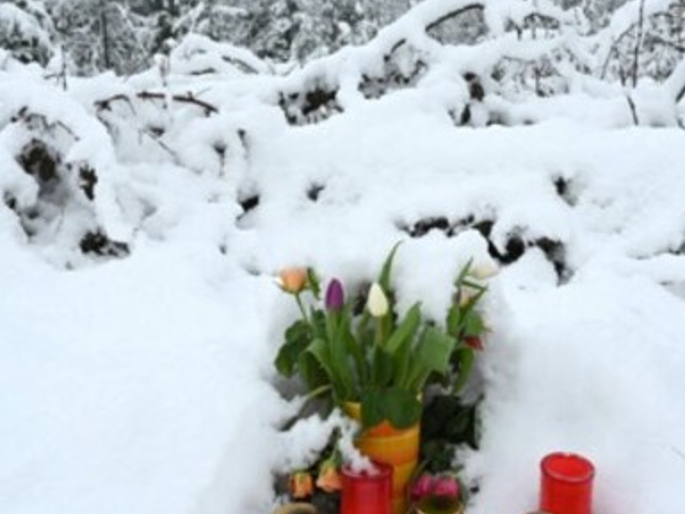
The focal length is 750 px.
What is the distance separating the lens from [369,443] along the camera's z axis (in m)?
1.74

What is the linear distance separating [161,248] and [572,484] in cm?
174

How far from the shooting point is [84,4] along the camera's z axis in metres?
23.8

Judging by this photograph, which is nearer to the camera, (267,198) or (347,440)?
(347,440)

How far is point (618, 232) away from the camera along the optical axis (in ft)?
9.02

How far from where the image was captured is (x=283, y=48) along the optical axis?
21.0 meters

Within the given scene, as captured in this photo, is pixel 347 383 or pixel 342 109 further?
pixel 342 109

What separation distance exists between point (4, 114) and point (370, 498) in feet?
7.57

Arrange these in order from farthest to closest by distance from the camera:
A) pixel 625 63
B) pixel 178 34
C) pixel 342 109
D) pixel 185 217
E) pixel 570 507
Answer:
pixel 178 34 → pixel 625 63 → pixel 342 109 → pixel 185 217 → pixel 570 507

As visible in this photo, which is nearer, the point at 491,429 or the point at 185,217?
the point at 491,429

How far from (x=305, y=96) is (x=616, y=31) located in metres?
1.74

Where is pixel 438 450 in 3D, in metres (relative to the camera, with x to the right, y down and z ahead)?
(0.24, 0.48, 1.86)

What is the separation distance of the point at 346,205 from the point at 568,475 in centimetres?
177

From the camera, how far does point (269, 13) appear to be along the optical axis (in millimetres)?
23576

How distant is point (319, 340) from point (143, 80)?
219cm

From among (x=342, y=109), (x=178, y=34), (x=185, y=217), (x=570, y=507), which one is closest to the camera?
(x=570, y=507)

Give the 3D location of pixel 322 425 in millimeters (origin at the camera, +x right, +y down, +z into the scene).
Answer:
(-46, 398, 1769)

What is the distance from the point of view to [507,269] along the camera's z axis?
8.90 feet

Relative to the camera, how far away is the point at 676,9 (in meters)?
3.94

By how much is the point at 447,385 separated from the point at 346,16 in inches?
836

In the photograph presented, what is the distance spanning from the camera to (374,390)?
1.69m

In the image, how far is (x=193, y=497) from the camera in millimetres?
1592

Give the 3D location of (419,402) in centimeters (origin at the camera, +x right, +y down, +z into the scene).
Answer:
(18, 34, 174)
